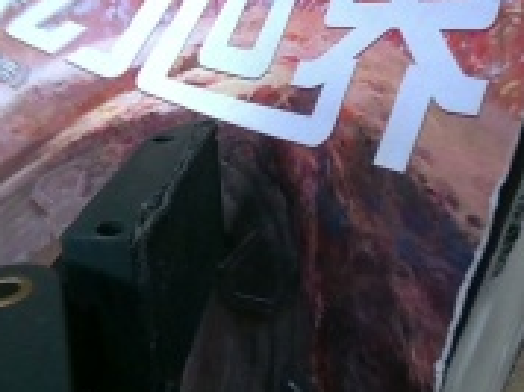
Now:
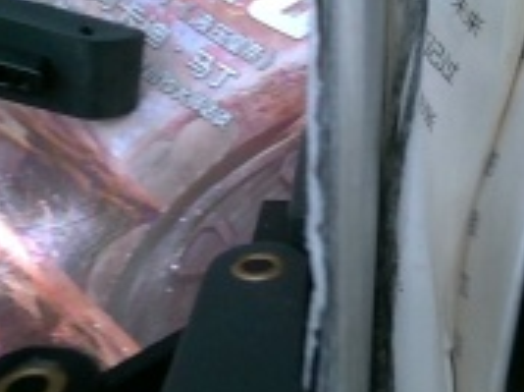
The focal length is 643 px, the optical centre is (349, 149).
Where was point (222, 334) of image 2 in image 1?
on the gripper
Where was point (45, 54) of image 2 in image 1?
moved
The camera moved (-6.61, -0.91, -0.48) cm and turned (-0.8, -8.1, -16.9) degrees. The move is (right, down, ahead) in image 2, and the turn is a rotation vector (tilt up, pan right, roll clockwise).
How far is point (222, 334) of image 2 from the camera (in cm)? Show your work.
In image 1: it moves with the camera, so can't triangulate
Estimated depth: about 6.3 cm
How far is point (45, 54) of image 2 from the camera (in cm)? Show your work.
In image 1: it moved, so can't triangulate
Estimated depth: about 12.3 cm
